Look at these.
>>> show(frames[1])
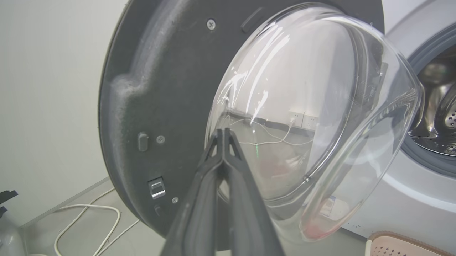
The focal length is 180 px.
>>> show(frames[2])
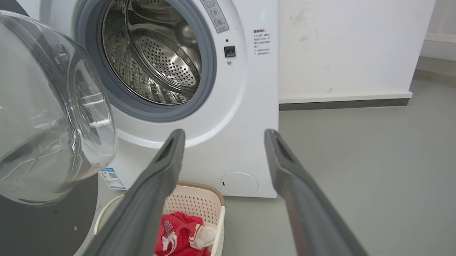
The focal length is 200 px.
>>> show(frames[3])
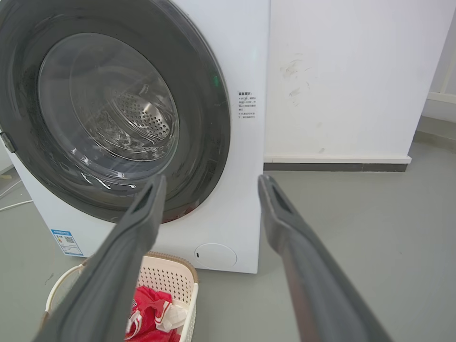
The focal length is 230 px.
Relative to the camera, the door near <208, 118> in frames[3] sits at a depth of 38 cm.
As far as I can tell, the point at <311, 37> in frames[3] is 87 cm from the camera.
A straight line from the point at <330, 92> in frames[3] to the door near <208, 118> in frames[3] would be 76 cm long.
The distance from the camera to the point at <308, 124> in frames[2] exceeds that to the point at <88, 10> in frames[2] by 59 cm.
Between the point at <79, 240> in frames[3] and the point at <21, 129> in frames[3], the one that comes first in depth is the point at <21, 129> in frames[3].
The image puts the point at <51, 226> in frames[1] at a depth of 67 cm.
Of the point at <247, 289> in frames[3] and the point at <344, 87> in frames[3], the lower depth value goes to the point at <247, 289> in frames[3].
